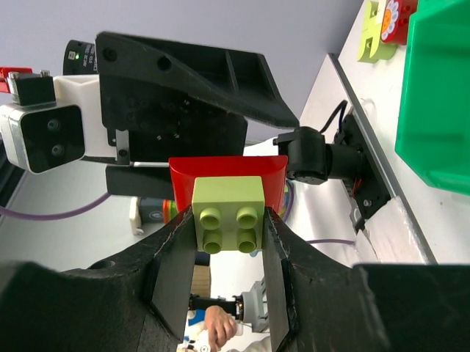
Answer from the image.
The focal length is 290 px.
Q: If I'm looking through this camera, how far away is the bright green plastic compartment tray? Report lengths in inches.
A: Around 12.0in.
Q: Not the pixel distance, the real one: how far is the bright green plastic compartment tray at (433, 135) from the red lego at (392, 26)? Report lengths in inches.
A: My estimate is 7.7in.
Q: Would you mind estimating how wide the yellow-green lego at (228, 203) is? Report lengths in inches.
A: Probably around 1.2in.
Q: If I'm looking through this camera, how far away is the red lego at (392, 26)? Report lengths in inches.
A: It's about 15.9in away.
